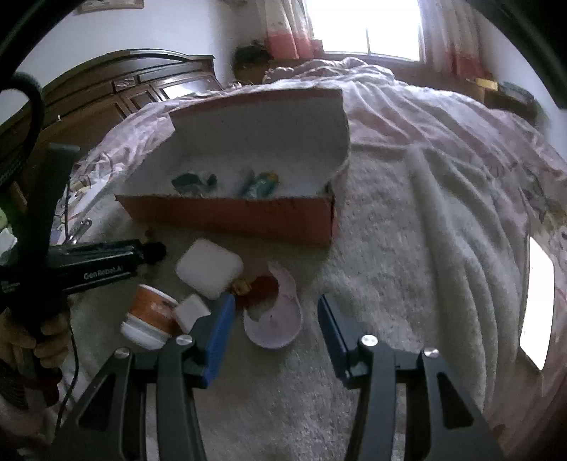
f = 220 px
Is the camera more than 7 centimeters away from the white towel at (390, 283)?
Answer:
yep
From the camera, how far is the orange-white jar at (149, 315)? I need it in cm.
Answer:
13.0 centimeters
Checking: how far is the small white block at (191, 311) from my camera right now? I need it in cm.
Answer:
14.1 centimeters
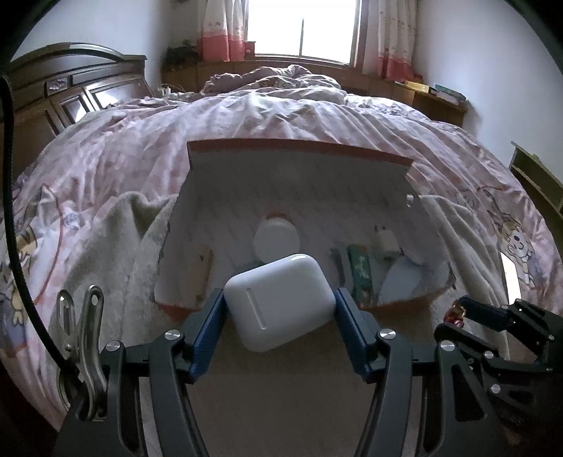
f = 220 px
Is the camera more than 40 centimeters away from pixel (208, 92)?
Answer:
yep
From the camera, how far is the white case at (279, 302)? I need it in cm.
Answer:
10.5 centimeters
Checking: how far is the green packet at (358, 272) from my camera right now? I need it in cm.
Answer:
21.3 centimeters
